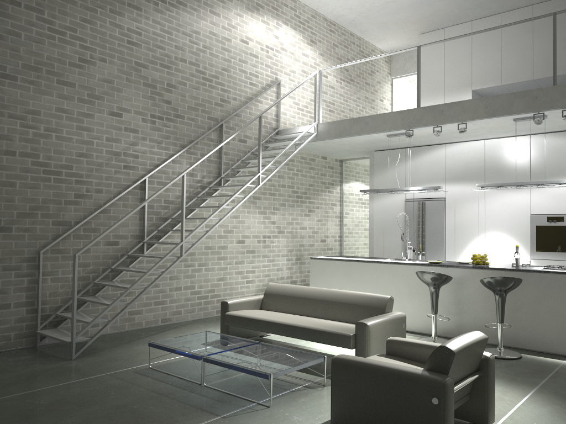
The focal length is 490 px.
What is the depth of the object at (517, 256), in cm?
659.9
